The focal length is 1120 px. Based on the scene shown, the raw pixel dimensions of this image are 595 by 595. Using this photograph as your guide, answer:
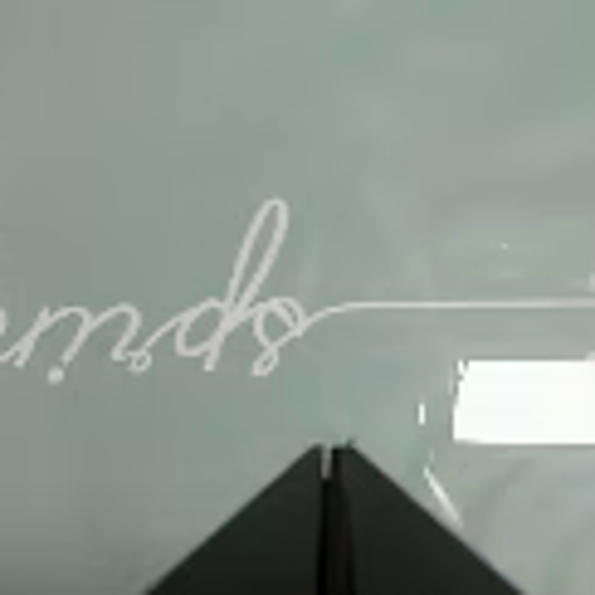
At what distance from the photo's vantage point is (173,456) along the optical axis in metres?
0.280

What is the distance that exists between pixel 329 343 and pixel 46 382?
6.9 centimetres

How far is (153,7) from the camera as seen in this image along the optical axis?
0.225 meters

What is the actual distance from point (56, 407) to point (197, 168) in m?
0.073

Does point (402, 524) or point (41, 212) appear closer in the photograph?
point (402, 524)

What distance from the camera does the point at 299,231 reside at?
0.249m

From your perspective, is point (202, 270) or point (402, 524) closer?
point (402, 524)

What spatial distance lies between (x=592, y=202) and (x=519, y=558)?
0.334ft

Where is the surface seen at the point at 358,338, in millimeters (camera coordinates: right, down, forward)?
(14, 10, 262)

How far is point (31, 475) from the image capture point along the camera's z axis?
0.930 feet

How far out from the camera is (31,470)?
0.928ft

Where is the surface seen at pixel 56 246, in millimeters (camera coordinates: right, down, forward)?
(-54, -12, 252)

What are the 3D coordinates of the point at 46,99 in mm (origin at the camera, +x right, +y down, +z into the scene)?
(-53, -42, 235)

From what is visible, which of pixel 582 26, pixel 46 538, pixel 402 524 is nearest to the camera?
pixel 402 524

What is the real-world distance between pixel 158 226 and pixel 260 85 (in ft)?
0.133

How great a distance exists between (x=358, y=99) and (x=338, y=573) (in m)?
0.100

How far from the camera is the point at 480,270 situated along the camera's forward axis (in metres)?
0.253

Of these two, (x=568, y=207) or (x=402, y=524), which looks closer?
(x=402, y=524)

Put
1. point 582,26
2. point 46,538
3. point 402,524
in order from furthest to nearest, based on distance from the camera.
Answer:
point 46,538 > point 582,26 > point 402,524

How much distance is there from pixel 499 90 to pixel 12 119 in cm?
10.3

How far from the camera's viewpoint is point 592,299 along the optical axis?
0.256 metres

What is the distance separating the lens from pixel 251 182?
0.244 m

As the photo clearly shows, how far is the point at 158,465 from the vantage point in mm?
281
